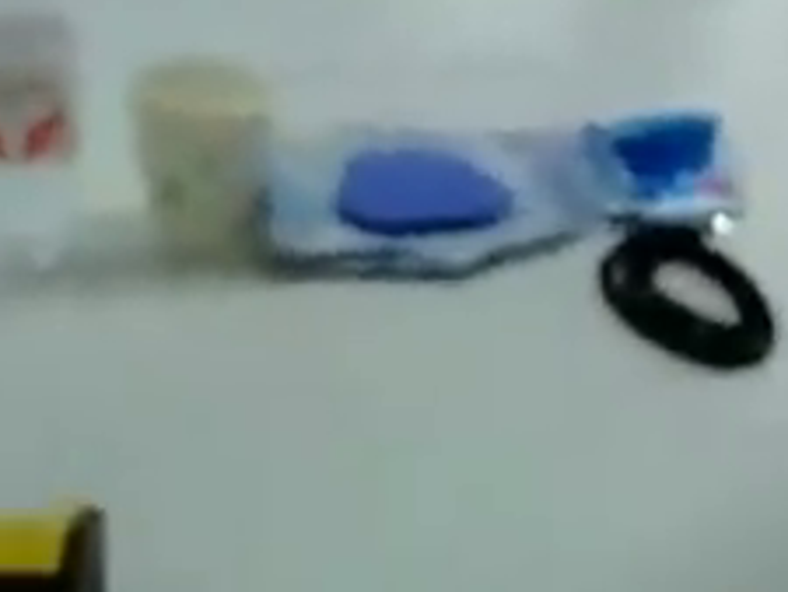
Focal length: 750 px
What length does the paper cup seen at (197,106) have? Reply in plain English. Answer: Roughly 9.7cm at its longest.
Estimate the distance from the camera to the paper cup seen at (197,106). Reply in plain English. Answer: Around 31.7cm.
